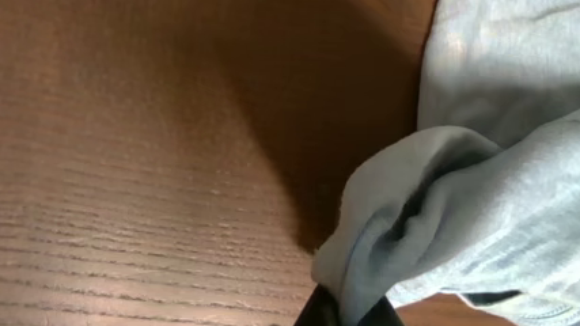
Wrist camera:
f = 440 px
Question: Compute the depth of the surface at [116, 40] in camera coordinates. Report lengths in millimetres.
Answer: ~176 mm.

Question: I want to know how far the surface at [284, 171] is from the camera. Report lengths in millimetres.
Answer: ~192 mm.

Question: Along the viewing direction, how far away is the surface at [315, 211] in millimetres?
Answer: ~195 mm.

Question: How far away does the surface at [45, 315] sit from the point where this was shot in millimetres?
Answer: ~178 mm.

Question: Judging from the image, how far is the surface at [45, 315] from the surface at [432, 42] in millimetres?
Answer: ~194 mm.

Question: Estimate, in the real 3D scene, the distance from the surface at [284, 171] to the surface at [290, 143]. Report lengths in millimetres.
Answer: ~12 mm.

